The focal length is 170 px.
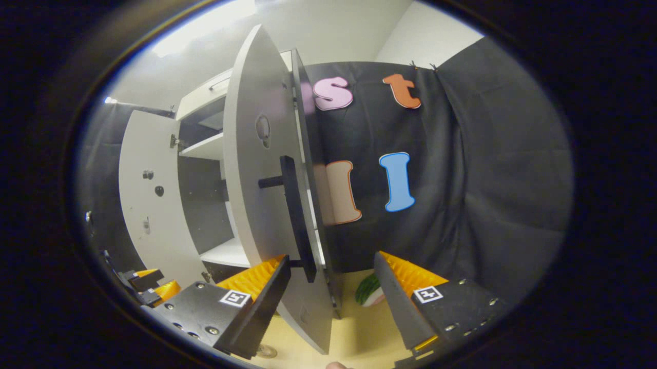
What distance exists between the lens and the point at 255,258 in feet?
0.392

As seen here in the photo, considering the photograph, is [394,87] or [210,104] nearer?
[210,104]

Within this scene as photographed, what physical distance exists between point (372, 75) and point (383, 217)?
0.857m

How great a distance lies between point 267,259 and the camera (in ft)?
0.429

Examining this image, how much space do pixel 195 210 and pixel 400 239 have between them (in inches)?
36.56

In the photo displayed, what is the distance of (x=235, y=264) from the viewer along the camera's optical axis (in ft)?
1.300

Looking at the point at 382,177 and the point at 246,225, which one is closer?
the point at 246,225

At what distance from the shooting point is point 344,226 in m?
0.744

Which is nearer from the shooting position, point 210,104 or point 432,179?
point 210,104

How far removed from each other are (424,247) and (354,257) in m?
0.387

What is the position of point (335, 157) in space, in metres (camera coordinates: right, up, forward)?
(0.030, 0.160, 0.721)

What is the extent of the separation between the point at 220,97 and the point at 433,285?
65.6 cm

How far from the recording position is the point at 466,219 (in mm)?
658

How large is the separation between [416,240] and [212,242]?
37.84 inches

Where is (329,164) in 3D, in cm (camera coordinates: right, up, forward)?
(0.2, 12.3, 72.4)

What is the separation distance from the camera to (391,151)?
703mm

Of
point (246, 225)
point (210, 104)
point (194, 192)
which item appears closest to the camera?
point (246, 225)

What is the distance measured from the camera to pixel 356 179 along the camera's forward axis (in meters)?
0.724

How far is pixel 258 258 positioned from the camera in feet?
0.392

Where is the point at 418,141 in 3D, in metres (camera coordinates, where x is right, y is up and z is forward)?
(0.439, 0.262, 0.691)

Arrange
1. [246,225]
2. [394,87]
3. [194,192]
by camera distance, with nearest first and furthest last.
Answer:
[246,225] → [194,192] → [394,87]

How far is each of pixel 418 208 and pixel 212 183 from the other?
97.6cm

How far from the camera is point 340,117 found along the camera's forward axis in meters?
0.704
